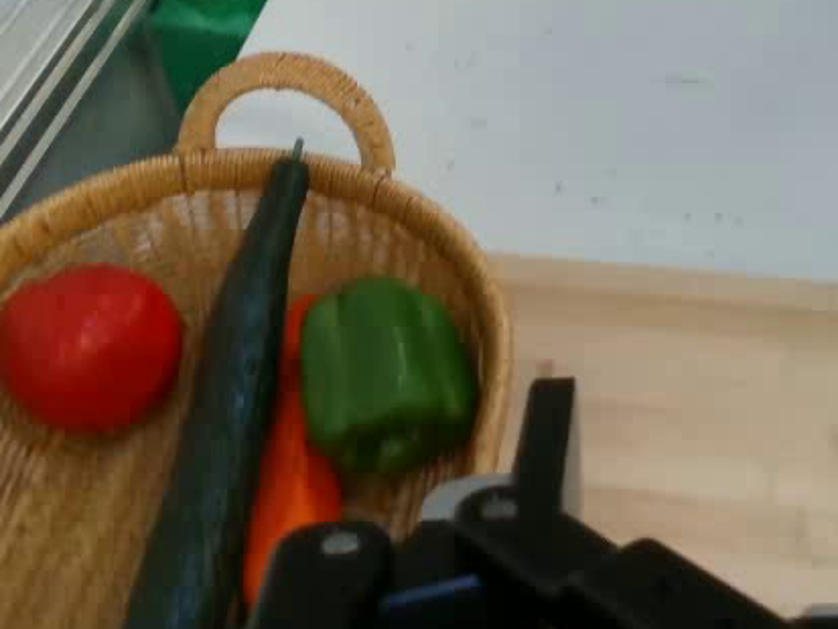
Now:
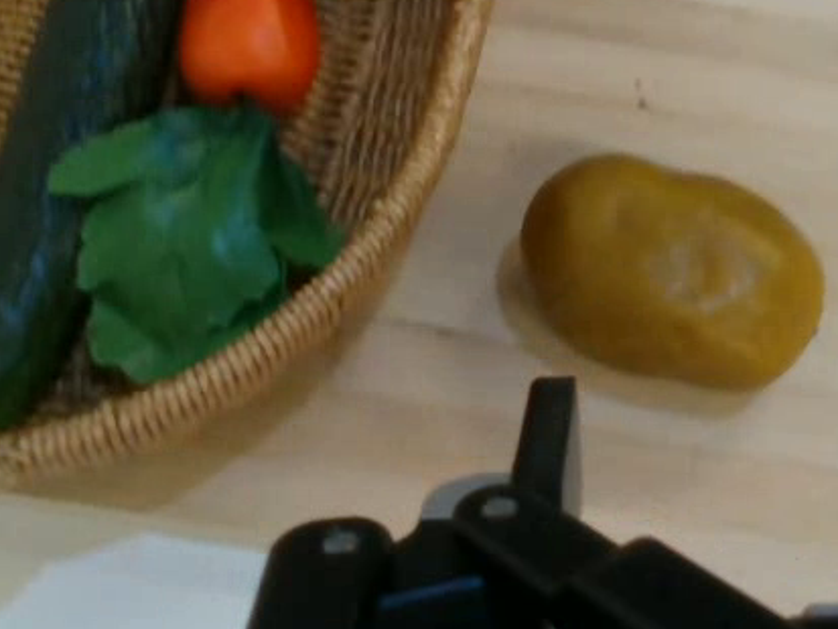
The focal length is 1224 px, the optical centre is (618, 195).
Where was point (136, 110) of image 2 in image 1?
out of view
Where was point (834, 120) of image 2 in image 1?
[759, 590]
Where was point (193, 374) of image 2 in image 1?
out of view
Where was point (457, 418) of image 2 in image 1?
out of view
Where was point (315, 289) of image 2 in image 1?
out of view
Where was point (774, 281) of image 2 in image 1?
out of view
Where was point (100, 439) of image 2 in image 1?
out of view
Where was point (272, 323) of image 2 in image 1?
out of view
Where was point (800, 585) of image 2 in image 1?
out of view
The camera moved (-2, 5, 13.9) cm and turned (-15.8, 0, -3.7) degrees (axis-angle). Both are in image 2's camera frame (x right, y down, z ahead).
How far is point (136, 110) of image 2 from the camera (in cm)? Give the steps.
Same point in image 1: out of view, so can't triangulate
Depth by eye ~ 37.7 cm
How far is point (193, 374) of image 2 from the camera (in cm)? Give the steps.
Same point in image 1: out of view, so can't triangulate
Depth by eye ~ 30.0 cm
